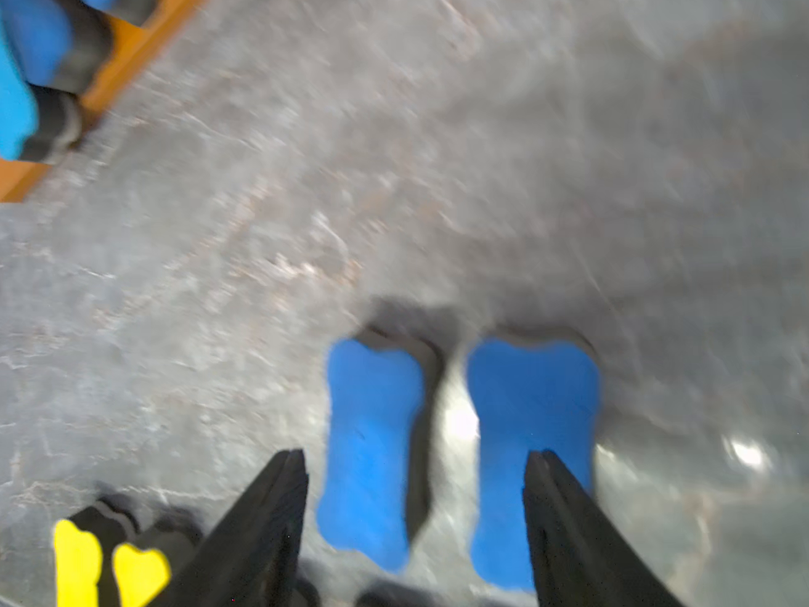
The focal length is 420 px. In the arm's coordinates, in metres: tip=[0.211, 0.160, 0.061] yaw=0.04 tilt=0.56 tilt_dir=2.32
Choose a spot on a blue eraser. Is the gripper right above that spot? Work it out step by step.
Blue eraser: at (380, 371)
Going straight down, the gripper lands at: (471, 389)
Gap right in the image ≈ -0.025 m
Gap up in the image ≈ 0.009 m
Image right, in the arm's axes = (cos(yaw), sin(yaw)) = (cos(0.04), sin(0.04)) = (0.999, 0.040)
Image up, in the arm's axes = (-sin(yaw), cos(yaw)) = (-0.040, 0.999)
Move = gap right × image right + gap up × image up = -0.025 × (0.999, 0.040) + 0.009 × (-0.040, 0.999) = (-0.025, 0.008) m
Target = tip + move = (0.211, 0.160) + (-0.025, 0.008) = (0.186, 0.168) m
Length of the move = √((-0.025)² + 0.008²) = 0.026 m
Lined up (within 0.02 m)? 0.026 ≥ 0.02, so no
